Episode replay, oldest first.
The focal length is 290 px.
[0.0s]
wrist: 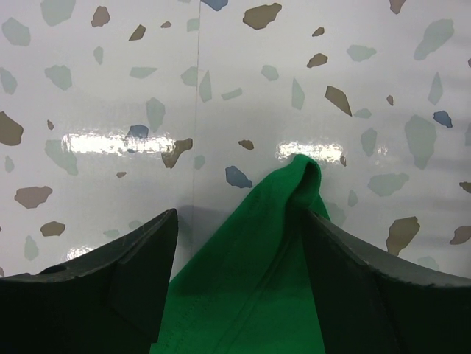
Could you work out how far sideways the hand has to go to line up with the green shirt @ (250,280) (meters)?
0.006 meters to the right.
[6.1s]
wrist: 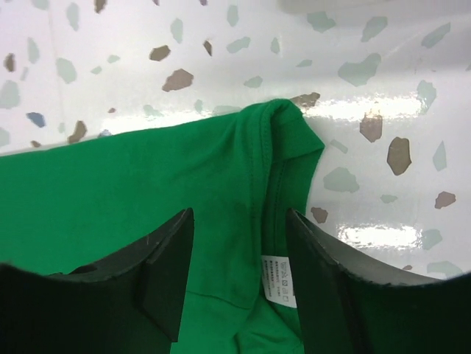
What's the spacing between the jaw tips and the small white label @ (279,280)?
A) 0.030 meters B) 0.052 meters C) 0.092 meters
B
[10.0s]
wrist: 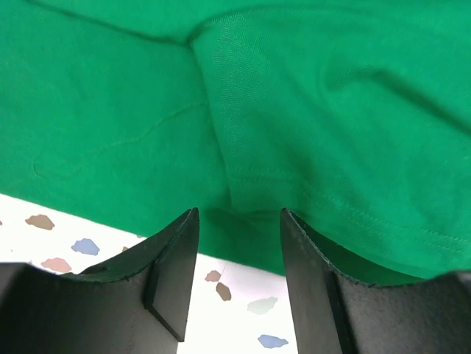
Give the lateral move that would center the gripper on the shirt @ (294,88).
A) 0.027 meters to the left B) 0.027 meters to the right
B
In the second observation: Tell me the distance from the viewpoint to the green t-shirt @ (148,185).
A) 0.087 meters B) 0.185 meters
B
